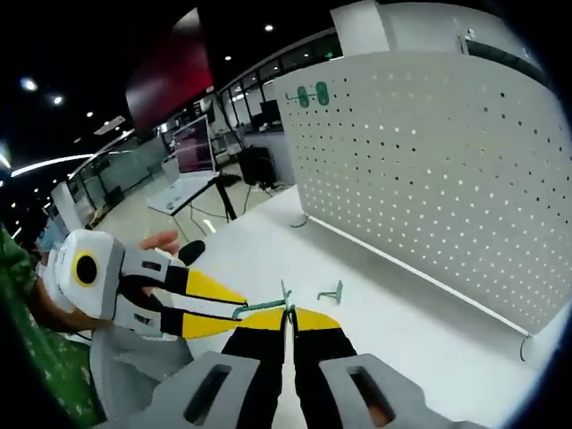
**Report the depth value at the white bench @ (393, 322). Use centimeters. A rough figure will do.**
24 cm

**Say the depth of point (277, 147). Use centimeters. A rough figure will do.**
231 cm

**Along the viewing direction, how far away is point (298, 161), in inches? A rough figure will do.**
17 in

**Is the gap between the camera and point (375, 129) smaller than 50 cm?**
Yes

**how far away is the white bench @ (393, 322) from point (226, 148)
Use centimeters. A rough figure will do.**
493 cm

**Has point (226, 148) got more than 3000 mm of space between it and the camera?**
Yes

